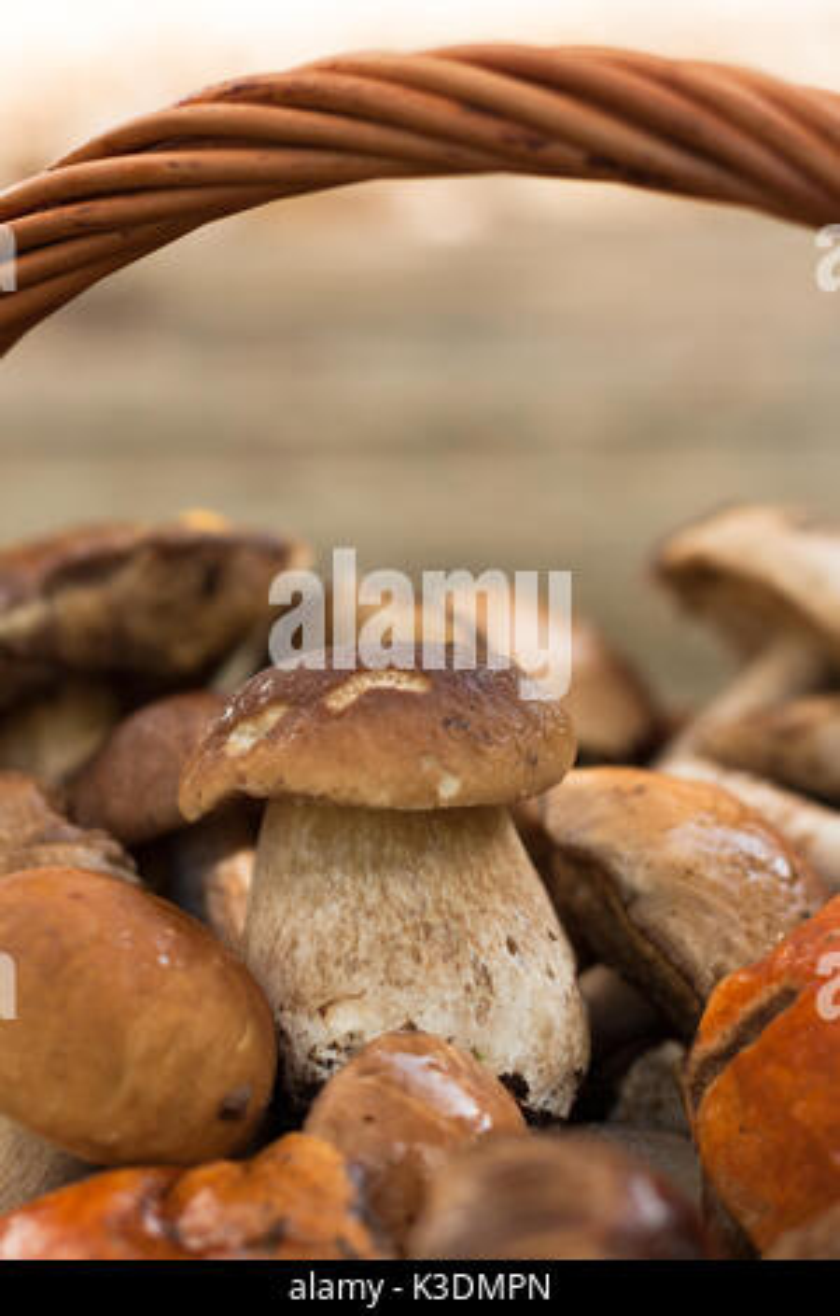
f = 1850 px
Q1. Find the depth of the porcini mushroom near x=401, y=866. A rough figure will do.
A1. approx. 369 mm

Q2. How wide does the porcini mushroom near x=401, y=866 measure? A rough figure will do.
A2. approx. 73 mm

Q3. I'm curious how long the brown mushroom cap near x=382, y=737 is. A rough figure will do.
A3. approx. 70 mm

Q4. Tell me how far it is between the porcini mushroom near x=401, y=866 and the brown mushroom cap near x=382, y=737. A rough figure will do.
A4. approx. 37 mm

